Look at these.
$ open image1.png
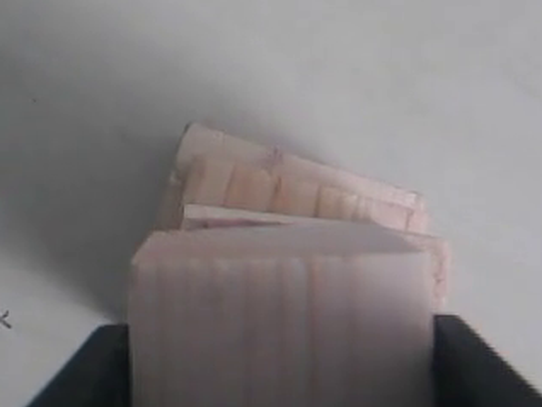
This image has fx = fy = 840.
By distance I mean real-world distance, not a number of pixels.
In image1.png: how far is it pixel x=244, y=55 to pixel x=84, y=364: A string stretched from pixel x=244, y=55 to pixel x=84, y=364 would measure 24cm.
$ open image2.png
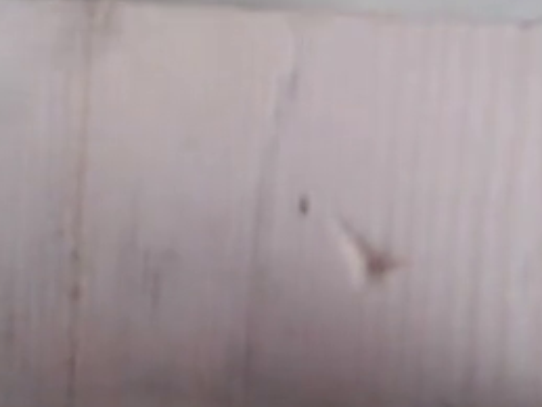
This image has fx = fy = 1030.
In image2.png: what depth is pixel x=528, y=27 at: Measured from the camera, pixel x=528, y=27 is 9cm away.
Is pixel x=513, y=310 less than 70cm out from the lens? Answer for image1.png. Yep
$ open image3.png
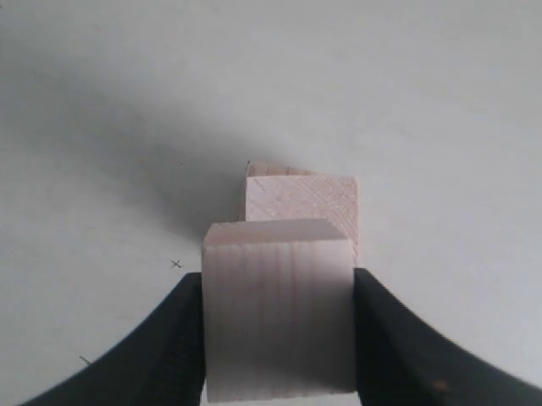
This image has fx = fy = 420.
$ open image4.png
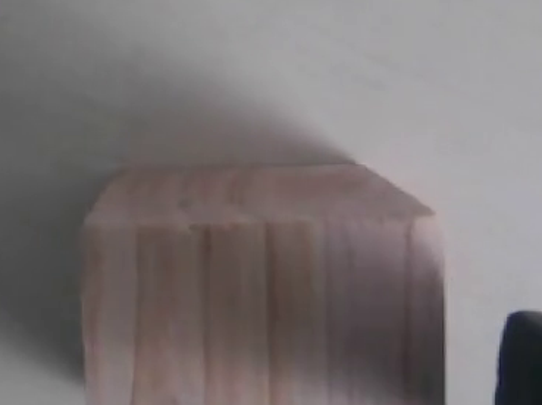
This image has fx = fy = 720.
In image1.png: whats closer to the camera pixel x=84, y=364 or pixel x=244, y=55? Of pixel x=84, y=364 and pixel x=244, y=55, nearest the camera position is pixel x=84, y=364.
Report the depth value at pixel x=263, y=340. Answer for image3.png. From where the picture was taken, pixel x=263, y=340 is about 8cm away.
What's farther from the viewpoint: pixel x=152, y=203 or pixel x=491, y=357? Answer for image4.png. Of pixel x=152, y=203 and pixel x=491, y=357, the one farther from the camera is pixel x=491, y=357.
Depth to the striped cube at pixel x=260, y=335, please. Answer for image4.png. In camera coordinates, the striped cube at pixel x=260, y=335 has a depth of 12cm.
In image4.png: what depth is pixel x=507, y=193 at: The scene depth at pixel x=507, y=193 is 19cm.
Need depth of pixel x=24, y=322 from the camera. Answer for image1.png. Judging by eye, pixel x=24, y=322 is 33cm from the camera.
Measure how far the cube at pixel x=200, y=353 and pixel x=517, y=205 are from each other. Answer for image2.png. The actual distance between the cube at pixel x=200, y=353 and pixel x=517, y=205 is close to 3cm.
